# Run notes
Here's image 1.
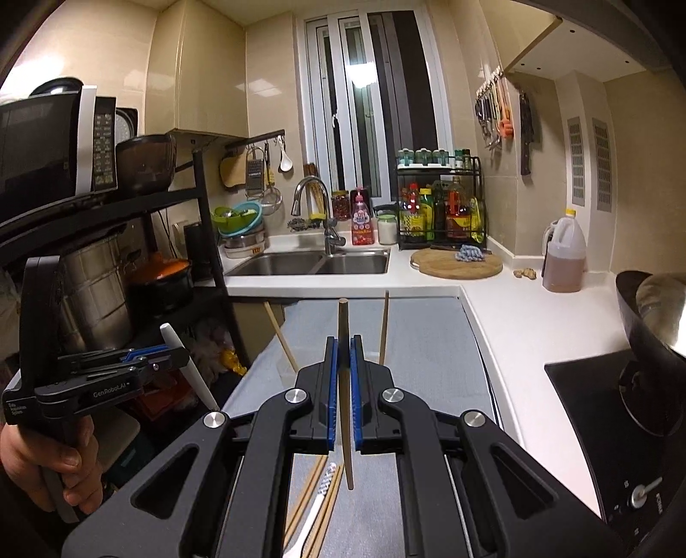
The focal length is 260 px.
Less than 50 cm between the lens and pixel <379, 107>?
No
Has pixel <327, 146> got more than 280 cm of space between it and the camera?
No
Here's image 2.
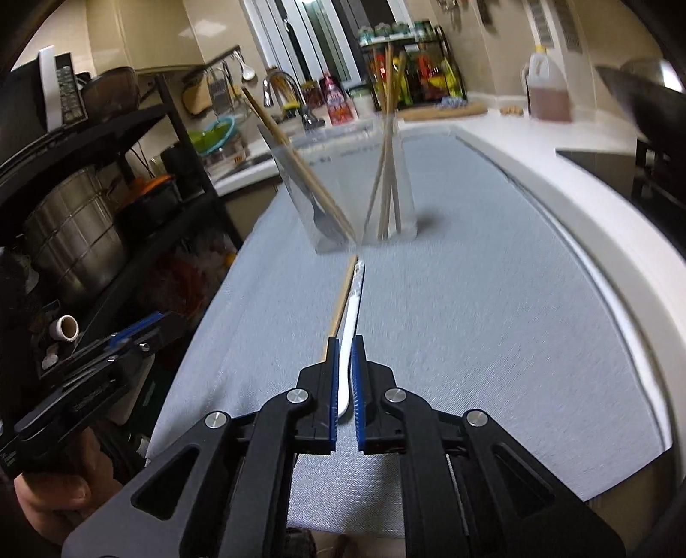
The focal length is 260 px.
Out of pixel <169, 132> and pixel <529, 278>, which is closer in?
Pixel <529, 278>
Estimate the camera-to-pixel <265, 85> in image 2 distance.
Approx. 79.1 cm
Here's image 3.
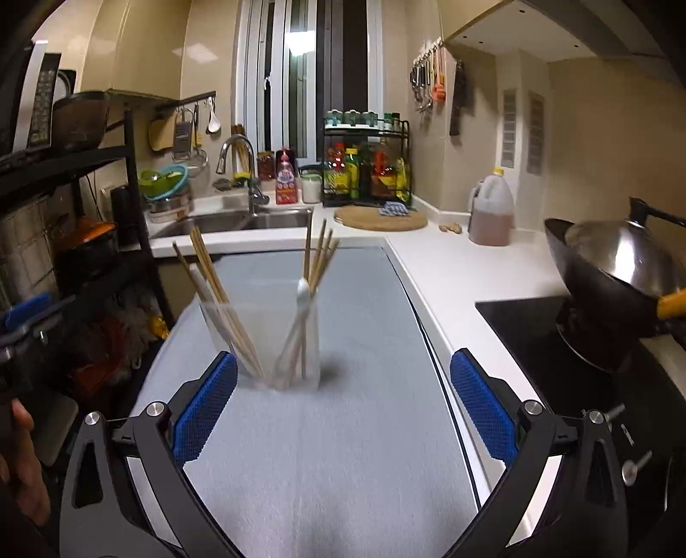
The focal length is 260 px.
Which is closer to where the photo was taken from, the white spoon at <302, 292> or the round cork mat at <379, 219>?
The white spoon
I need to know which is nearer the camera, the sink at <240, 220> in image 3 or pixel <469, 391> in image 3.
Pixel <469, 391> in image 3
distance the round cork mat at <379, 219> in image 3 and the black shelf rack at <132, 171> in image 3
Approx. 86.4 cm
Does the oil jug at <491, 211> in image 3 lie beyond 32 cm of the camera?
Yes
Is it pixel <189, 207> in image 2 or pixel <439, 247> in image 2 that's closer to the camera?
Pixel <439, 247> in image 2
